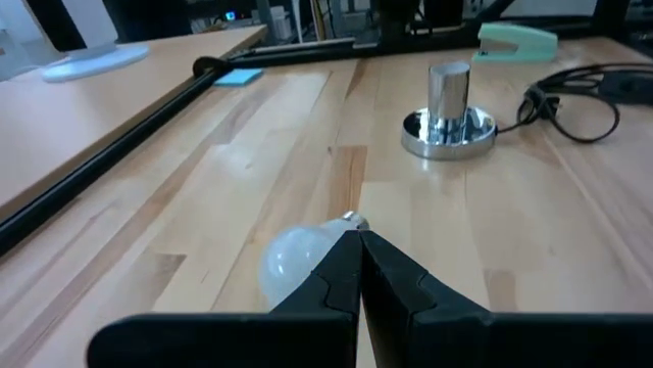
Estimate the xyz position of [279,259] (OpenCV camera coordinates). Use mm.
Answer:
(-30, 43, 198)

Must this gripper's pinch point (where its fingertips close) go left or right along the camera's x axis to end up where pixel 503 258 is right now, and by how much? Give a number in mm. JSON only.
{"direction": "right", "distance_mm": 112}

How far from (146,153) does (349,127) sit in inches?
11.00

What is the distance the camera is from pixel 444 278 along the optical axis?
223mm

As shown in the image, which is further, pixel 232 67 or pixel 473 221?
pixel 232 67

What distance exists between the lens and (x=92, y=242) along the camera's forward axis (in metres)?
0.31

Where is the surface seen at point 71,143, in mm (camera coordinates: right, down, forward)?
(-395, -66, 502)

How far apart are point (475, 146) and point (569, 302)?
0.562 feet

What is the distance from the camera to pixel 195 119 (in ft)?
1.72

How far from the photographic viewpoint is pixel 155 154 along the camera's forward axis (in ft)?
1.45

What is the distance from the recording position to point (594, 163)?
30.0cm

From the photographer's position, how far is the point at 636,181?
27.2 cm

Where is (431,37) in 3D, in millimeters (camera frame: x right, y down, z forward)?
(195, -287, 631)

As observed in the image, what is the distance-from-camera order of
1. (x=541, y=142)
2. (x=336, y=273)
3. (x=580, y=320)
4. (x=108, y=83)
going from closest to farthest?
(x=580, y=320), (x=336, y=273), (x=541, y=142), (x=108, y=83)

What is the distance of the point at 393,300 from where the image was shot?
68 mm

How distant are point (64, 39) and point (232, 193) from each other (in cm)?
92.2

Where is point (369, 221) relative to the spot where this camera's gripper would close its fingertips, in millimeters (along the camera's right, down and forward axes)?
(24, 10, 170)

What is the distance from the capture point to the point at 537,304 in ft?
0.66

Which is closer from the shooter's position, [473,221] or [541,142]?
[473,221]

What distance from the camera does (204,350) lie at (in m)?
0.04

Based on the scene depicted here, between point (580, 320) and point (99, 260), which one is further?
point (99, 260)

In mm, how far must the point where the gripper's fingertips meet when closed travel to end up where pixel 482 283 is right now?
147

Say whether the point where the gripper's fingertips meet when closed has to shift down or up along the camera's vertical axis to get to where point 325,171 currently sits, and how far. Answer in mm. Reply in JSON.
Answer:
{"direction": "up", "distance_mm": 36}

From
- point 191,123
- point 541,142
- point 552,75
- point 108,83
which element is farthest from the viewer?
point 108,83

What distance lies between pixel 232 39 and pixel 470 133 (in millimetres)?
870

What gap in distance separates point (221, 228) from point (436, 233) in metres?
0.18

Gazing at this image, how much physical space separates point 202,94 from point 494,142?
0.51 meters
